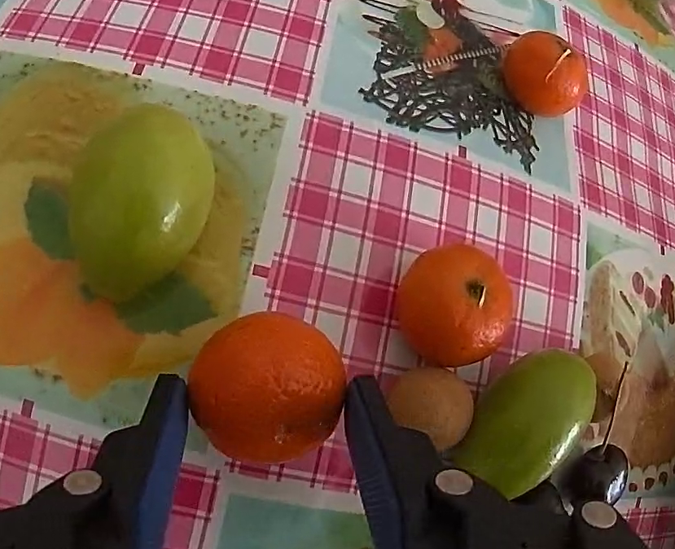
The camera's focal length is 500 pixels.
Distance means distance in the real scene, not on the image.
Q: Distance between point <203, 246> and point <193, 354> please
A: about 3 cm
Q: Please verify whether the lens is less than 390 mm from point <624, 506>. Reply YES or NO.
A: YES
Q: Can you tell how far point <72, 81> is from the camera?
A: about 14 cm
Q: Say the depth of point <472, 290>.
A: about 14 cm
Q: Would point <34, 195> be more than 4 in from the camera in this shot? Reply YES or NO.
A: YES
